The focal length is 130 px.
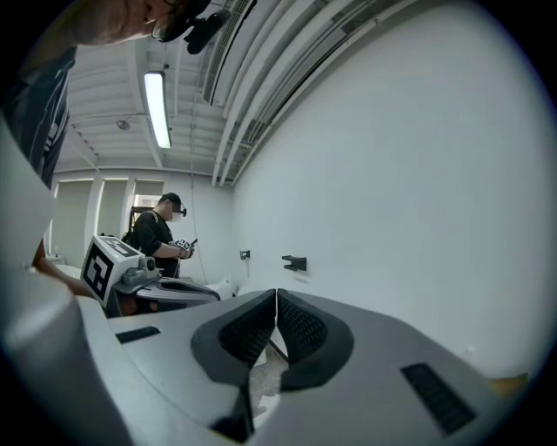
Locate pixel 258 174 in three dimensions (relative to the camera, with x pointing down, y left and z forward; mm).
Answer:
(-644, 237, 1604)

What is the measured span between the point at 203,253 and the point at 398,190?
283.6 centimetres

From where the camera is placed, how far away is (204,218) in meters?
2.475

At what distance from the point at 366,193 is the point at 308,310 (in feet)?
2.056

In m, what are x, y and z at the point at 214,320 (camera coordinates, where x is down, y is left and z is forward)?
(0.049, 0.032, 0.055)

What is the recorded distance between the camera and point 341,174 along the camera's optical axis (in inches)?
25.08

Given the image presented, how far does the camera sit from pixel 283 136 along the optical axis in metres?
1.147

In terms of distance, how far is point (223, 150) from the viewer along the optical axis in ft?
5.277

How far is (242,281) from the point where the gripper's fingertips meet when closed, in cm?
218.7

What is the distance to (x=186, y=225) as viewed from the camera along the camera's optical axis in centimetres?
228.2

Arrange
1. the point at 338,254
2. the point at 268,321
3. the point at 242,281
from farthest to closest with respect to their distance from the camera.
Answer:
the point at 242,281 → the point at 338,254 → the point at 268,321

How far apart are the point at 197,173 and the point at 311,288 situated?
3021 millimetres

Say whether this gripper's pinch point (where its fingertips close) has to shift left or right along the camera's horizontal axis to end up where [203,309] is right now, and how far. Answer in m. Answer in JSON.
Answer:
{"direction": "left", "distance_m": 0.037}

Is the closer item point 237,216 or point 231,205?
point 237,216

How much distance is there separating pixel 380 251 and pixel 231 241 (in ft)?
8.447

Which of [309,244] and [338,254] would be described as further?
[309,244]

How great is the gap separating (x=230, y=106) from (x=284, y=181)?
98.3 cm

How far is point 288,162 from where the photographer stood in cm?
106.6

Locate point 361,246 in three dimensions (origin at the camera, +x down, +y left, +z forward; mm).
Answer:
(100, -386, 540)

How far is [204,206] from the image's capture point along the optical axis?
2498mm

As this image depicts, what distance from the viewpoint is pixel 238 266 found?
7.288 feet

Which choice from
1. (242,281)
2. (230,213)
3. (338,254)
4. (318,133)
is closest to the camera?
(338,254)

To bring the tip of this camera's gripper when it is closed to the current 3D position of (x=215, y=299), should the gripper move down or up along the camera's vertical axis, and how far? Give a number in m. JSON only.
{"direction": "down", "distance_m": 0.046}

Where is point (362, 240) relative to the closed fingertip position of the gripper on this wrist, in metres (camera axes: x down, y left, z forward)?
(0.018, -0.394, 0.431)

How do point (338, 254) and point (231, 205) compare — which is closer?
point (338, 254)

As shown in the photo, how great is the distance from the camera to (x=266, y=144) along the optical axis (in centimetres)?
145.9

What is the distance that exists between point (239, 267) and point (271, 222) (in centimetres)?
128.3
